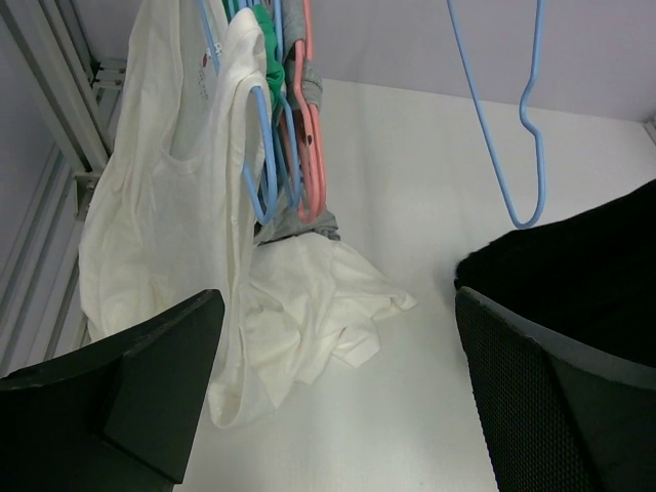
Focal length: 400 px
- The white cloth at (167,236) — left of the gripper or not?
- Yes
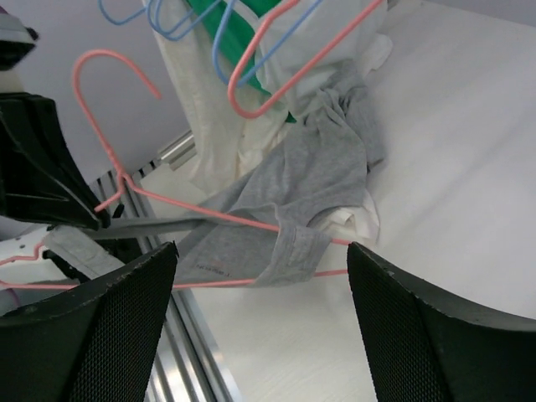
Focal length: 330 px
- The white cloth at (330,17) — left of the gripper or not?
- No
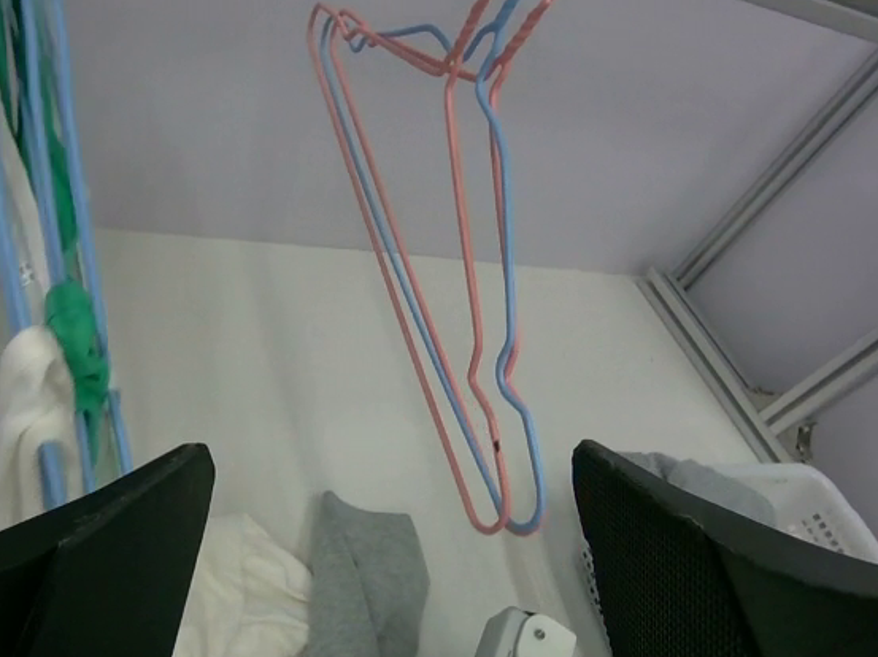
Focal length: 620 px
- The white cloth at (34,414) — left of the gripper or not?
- Yes
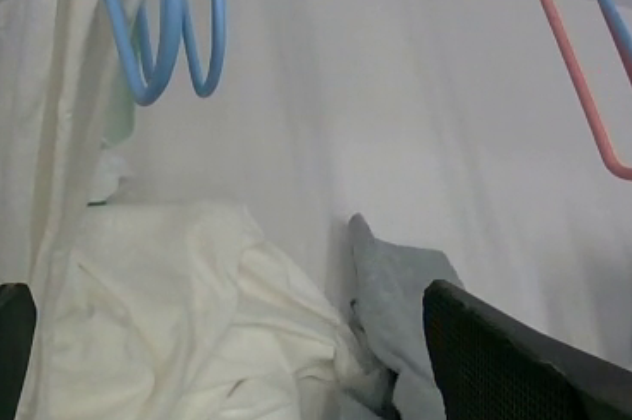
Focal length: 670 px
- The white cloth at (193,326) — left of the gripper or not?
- Yes
